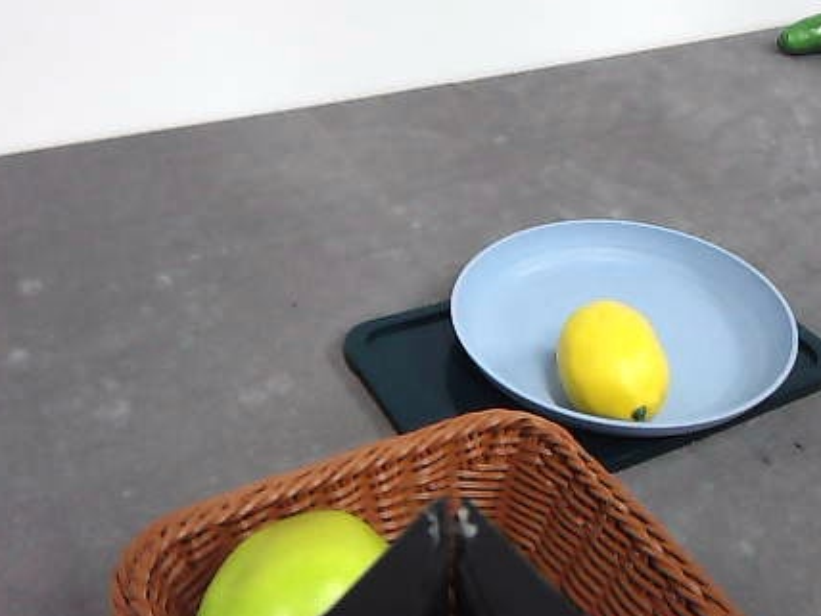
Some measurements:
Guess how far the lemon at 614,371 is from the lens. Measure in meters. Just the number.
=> 0.454
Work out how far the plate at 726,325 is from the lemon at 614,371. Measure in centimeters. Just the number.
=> 14.0
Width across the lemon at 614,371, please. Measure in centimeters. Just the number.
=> 5.8
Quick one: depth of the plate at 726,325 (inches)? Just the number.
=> 22.0
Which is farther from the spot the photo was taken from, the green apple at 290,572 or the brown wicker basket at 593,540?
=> brown wicker basket
